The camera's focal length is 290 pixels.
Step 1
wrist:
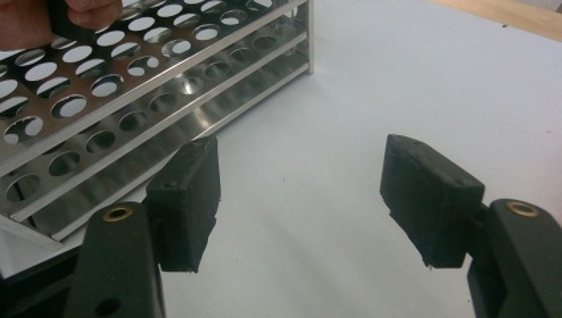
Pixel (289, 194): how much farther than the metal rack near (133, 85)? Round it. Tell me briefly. 3 centimetres behind.
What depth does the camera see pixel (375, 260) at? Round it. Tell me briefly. Roughly 17 centimetres.
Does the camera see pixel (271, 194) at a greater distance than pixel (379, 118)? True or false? false
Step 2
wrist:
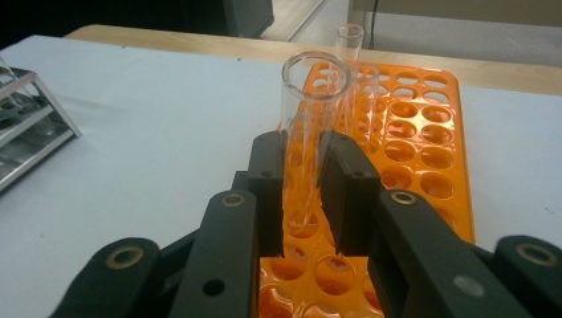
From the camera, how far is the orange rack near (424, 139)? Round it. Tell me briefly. The camera is 19 centimetres from the orange rack near (424, 139).
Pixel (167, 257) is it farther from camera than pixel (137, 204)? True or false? false
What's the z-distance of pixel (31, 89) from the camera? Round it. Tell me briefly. Close to 25 centimetres.
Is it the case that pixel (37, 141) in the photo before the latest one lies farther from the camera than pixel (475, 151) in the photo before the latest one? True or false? false
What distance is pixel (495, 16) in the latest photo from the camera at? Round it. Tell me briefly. I'd say 114 centimetres.
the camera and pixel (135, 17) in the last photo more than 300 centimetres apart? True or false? false
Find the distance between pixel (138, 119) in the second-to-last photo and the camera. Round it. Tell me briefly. It's roughly 19 centimetres from the lens.
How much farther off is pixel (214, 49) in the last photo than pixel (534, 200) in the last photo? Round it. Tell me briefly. Roughly 25 centimetres.
